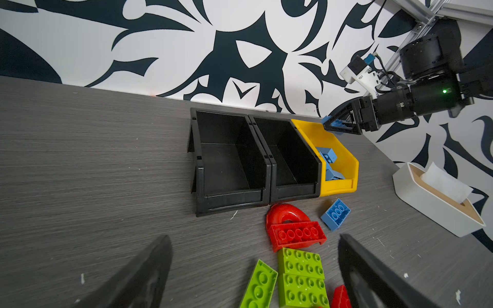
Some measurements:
To tow the blue lego seen at x=338, y=212 toward the nearer side edge of the picture, do you pull it right?
A. no
B. yes

B

Sorting the image centre and the blue lego seen at x=338, y=212 by x ascending, which comes first, the centre or the object?
A. the object
B. the centre

B

